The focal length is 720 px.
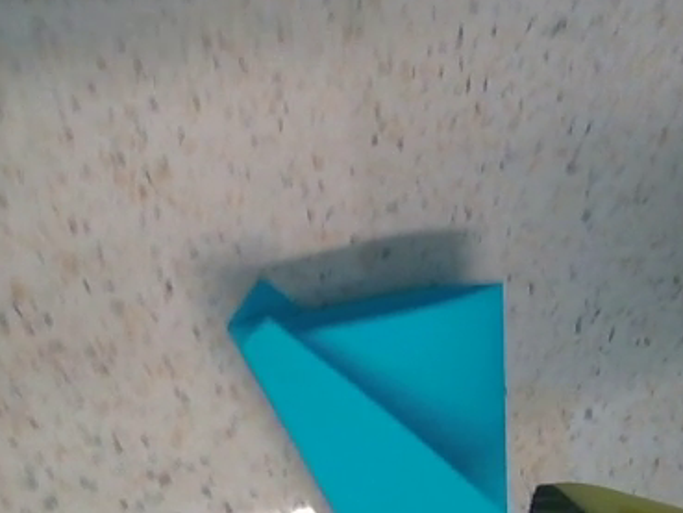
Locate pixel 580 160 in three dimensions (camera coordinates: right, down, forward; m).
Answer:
(0.076, -0.031, 0.244)

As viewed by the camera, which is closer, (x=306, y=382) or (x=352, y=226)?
(x=306, y=382)

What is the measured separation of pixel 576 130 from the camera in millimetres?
242

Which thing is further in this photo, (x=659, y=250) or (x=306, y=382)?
(x=659, y=250)

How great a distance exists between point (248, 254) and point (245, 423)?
0.05 m

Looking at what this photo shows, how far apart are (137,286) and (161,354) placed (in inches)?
0.74

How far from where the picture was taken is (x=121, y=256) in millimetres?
172

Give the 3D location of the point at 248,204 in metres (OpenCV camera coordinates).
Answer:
(-0.024, -0.014, 0.188)

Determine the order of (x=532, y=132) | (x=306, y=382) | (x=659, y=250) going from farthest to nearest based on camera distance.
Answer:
1. (x=659, y=250)
2. (x=532, y=132)
3. (x=306, y=382)

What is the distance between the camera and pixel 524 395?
0.796 ft

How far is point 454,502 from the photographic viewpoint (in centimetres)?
20.2

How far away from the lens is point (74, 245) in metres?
0.17

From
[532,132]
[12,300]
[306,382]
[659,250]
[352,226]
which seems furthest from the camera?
[659,250]

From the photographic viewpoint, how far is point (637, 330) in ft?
0.87

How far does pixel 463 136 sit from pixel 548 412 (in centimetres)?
9.7

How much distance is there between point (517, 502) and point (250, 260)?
12.8 cm

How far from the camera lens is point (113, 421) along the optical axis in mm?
175

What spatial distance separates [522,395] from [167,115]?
0.14 meters

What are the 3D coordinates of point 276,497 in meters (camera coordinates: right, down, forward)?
(-0.018, 0.067, 0.201)

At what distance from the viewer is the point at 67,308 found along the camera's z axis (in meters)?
0.17

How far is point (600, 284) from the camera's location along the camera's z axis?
0.26 m

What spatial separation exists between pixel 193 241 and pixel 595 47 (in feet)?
0.48

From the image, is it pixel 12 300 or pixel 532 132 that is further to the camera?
pixel 532 132
